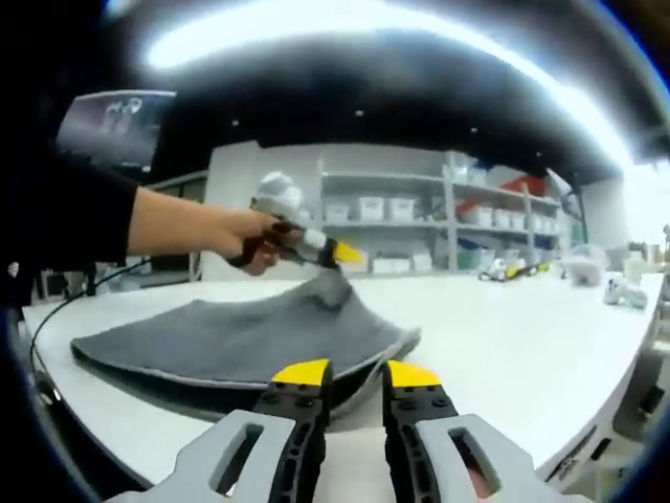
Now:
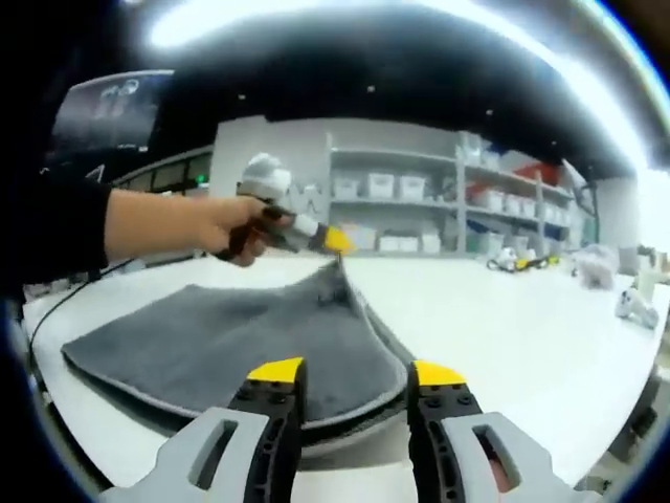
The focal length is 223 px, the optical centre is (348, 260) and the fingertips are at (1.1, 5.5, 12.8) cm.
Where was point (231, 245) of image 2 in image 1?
[244, 253]
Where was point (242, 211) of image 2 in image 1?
[255, 223]
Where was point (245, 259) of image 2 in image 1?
[256, 268]
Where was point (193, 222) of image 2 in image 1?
[210, 227]
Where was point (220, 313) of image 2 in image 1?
[229, 321]
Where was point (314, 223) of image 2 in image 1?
[323, 237]
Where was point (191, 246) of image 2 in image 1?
[207, 249]
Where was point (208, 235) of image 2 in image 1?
[224, 240]
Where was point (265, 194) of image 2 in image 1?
[277, 210]
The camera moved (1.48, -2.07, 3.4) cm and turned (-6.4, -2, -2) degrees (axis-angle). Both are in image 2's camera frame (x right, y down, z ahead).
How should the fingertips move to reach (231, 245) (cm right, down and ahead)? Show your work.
In image 1: (244, 253)
Lens distortion: too large to triangulate
Depth by eye ~ 28.7 cm
Right of the camera ~ -16.7 cm
Down from the camera ~ -2.2 cm
From the fingertips = (right, down, depth) - fingertips = (-16.7, -2.2, 28.7) - (1.1, 5.5, 12.8) = (-17.8, -7.7, 15.9) cm
If I closed now, would that point be between the fingertips? no
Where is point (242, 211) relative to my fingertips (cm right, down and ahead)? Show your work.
In image 1: (255, 223)
Lens distortion: too large to triangulate
Depth by eye ~ 26.9 cm
Right of the camera ~ -14.3 cm
Down from the camera ~ -6.7 cm
From the fingertips = (right, down, depth) - fingertips = (-14.3, -6.7, 26.9) - (1.1, 5.5, 12.8) = (-15.4, -12.2, 14.1) cm
If I closed now, would that point be between the fingertips? no
